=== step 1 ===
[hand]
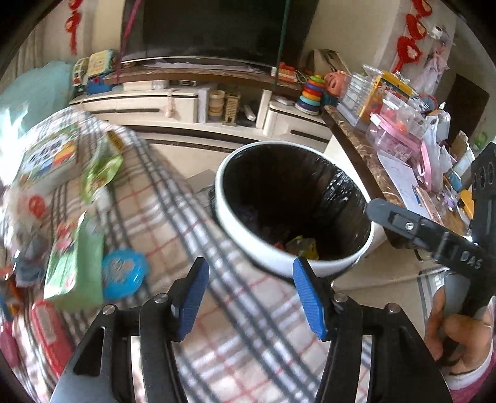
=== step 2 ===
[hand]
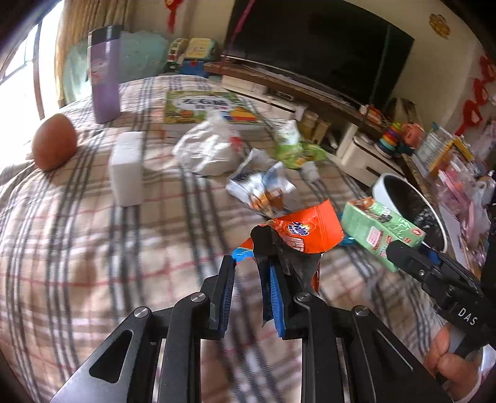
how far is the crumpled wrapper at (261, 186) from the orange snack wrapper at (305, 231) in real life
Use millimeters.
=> Roughly 76 mm.
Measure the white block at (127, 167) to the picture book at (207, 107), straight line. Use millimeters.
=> The distance is about 219 mm.
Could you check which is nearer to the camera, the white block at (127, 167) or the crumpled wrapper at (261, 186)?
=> Pretty sure it's the white block.
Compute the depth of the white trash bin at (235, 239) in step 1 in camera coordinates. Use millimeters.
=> It's 172 mm away.
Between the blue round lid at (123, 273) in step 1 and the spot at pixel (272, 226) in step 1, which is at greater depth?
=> Looks like the spot at pixel (272, 226) in step 1.
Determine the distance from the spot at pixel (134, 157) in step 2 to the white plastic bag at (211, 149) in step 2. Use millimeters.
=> Estimated: 80 mm.
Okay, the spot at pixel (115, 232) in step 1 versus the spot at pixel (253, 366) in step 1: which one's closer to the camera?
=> the spot at pixel (253, 366) in step 1
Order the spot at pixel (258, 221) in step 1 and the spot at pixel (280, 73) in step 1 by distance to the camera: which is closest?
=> The spot at pixel (258, 221) in step 1, by the look of it.
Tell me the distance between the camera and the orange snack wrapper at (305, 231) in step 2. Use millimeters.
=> Roughly 120 mm.
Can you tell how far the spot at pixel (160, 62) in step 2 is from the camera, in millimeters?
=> The depth is 1073 mm.
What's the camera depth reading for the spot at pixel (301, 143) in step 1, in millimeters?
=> I'd say 1073 mm.
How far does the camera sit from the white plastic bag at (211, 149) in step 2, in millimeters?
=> The depth is 190 mm.
